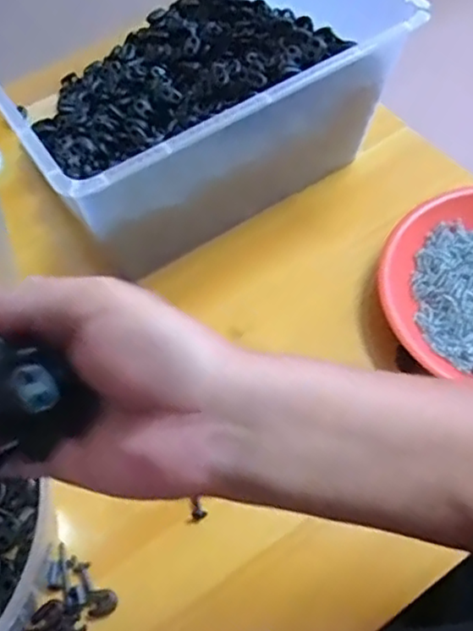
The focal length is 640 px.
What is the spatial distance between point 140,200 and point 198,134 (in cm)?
7.0

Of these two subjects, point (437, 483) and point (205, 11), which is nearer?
point (437, 483)

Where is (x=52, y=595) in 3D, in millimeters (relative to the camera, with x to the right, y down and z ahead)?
(-114, 175, 393)

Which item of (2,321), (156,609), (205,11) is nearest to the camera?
(2,321)

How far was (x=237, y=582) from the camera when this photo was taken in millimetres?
405

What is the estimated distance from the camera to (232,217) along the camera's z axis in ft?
1.738

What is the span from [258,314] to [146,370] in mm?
361

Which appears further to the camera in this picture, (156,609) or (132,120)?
(132,120)

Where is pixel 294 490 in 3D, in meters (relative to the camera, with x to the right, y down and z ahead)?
(0.021, 0.065, 0.240)

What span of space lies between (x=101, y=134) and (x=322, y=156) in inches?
7.77

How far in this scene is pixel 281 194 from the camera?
55.3cm

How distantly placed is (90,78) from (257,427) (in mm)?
507

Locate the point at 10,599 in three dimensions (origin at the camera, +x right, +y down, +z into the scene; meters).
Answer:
(-0.140, 0.176, 0.389)

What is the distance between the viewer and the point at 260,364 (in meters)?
0.245

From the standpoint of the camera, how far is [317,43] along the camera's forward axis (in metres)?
0.542

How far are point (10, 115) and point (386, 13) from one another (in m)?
0.286

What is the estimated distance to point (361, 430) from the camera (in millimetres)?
248

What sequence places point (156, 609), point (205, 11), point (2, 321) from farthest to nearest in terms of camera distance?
point (205, 11)
point (156, 609)
point (2, 321)

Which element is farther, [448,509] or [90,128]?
[90,128]

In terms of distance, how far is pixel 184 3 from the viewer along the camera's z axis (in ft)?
2.073

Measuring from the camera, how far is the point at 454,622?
0.446 meters

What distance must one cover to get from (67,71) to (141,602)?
19.97 inches

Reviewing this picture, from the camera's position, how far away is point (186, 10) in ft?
2.056
